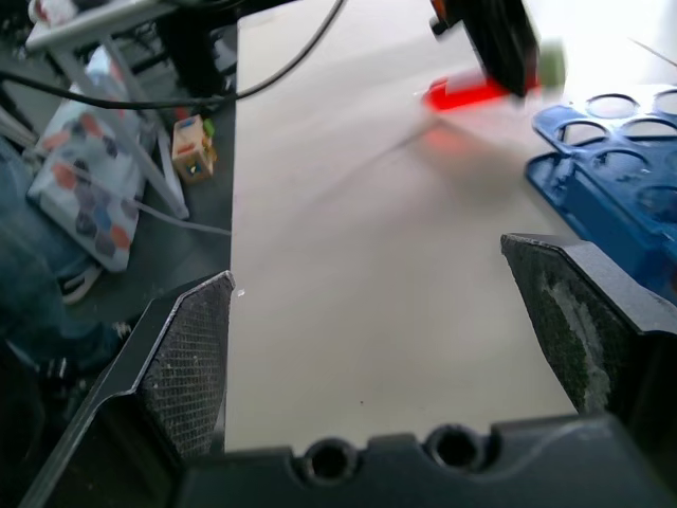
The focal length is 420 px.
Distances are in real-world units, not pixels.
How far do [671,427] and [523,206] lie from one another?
0.242 meters

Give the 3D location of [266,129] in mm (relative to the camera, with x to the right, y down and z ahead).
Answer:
(-66, -121, 406)

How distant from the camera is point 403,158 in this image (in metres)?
0.336

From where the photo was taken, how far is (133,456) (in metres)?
0.062

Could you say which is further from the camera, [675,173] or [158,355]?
[675,173]

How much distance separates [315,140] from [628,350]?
0.343 meters

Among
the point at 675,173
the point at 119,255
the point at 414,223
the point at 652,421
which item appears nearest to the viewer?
the point at 652,421

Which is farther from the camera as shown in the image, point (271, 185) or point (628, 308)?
point (271, 185)

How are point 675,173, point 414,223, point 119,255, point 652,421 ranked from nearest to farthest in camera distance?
point 652,421 → point 675,173 → point 414,223 → point 119,255

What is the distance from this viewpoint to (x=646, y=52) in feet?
1.236

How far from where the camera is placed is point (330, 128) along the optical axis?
0.384 m

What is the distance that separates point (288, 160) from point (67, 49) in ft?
3.803

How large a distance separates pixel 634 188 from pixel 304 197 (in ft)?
0.696

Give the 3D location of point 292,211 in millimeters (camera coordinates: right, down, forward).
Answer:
(-31, -32, 319)

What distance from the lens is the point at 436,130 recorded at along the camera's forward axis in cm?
35.2

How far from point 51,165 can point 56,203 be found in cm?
12.5

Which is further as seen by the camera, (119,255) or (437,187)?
(119,255)

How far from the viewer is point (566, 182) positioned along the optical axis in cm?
24.8

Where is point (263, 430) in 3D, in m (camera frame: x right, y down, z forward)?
(-0.035, 0.090, 0.210)

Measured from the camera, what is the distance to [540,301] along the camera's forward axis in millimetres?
86

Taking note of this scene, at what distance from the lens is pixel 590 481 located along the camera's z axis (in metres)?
0.041

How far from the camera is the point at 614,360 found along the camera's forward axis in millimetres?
64
